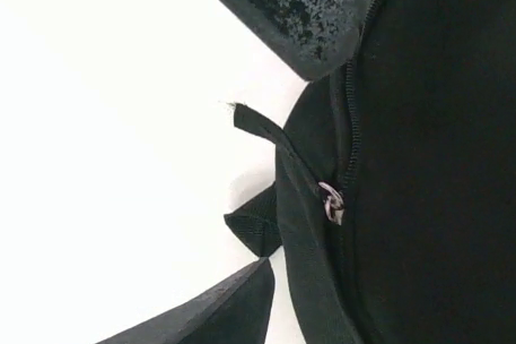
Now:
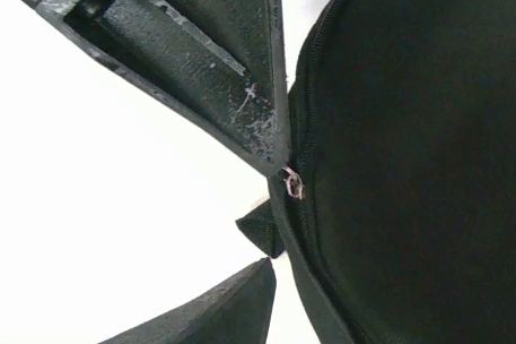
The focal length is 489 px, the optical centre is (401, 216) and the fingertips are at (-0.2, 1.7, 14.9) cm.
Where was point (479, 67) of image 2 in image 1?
out of view
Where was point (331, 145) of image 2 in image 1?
[372, 162]
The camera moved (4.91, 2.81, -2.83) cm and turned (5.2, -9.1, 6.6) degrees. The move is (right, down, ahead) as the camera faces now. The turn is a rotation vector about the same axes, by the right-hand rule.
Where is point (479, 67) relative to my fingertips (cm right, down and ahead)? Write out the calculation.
In image 1: out of view, so can't triangulate
Estimated depth ≈ 26.3 cm
Right of the camera = (x − centre x) × depth ÷ focal length = (479 − 401) × 26.3 ÷ 489 = 4.2 cm
Down from the camera = (y − centre y) × depth ÷ focal length = (67 − 216) × 26.3 ÷ 489 = -8.0 cm
From the fingertips = (right, down, depth) − fingertips = (4.2, -8.0, 26.3) − (-0.2, 1.7, 14.9) = (4.4, -9.7, 11.4) cm
If I closed now, would that point be between the fingertips? no
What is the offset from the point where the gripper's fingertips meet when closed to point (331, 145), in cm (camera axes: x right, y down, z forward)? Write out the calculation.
In image 1: (372, 162)
Lens distortion: small
With the camera's turn undone = (372, 162) rotated by (-5.2, 9.1, -6.6) degrees = (446, 206)
Parallax in x = 446 − 331 = 115 px
Pixels from centre = 446 − 401 = 45 px
Depth = (focal length × move right − pixels from centre × move ahead) ÷ parallax = (489 × 4.91 − 45 × (-2.83)) ÷ 115 = (2400.99 − (-127.35)) ÷ 115 = 2528.34 ÷ 115 = 22.0 cm
Right of the camera = (x − centre x) × depth ÷ focal length = (331 − 401) × 22.0 ÷ 489 = -3.1 cm
Down from the camera = (y − centre y) × depth ÷ focal length = (145 − 216) × 22.0 ÷ 489 = -3.2 cm
From the fingertips = (right, down, depth) − fingertips = (-3.1, -3.2, 22.0) − (-0.2, 1.7, 14.9) = (-2.9, -4.9, 7.1) cm
If I closed now, would that point be between the fingertips? no
